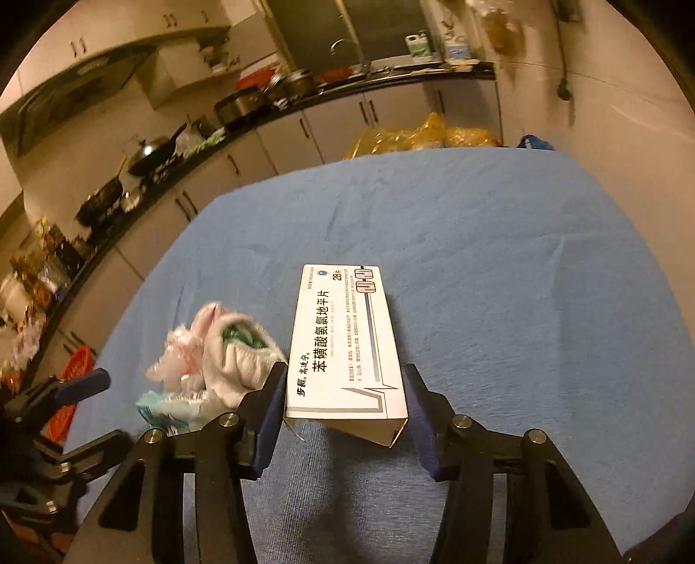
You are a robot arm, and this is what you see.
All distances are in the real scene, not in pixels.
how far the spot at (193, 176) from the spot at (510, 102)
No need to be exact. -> 1490 millimetres
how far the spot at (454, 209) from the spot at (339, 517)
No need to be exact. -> 273 millimetres
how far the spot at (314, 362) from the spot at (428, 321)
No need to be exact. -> 92 millimetres
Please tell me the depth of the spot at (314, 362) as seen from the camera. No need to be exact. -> 111 millimetres
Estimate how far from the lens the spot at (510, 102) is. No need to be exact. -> 734 millimetres
